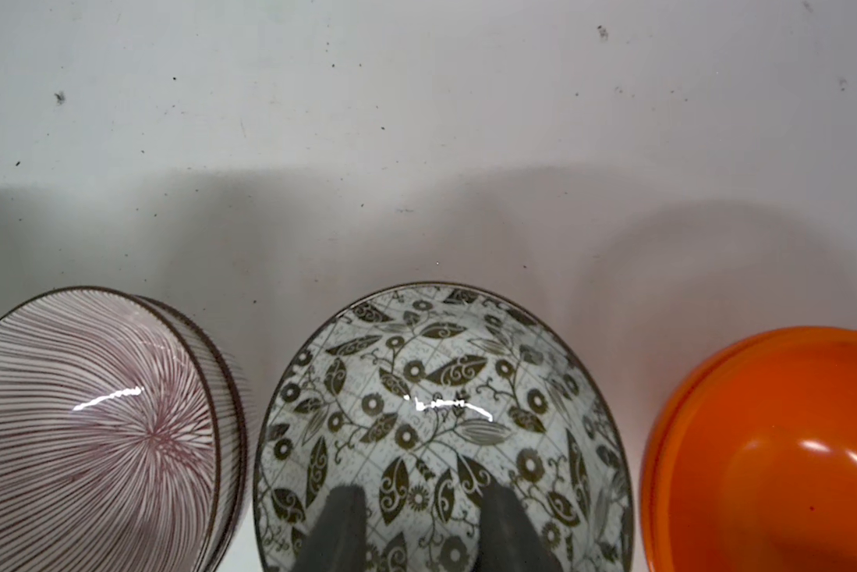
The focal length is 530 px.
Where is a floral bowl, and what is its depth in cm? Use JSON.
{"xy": [435, 396], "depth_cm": 20.8}
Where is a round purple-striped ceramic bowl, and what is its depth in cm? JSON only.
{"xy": [87, 454], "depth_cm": 21.4}
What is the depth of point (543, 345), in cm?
16.3
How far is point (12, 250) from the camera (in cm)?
27.9
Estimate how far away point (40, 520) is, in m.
0.20
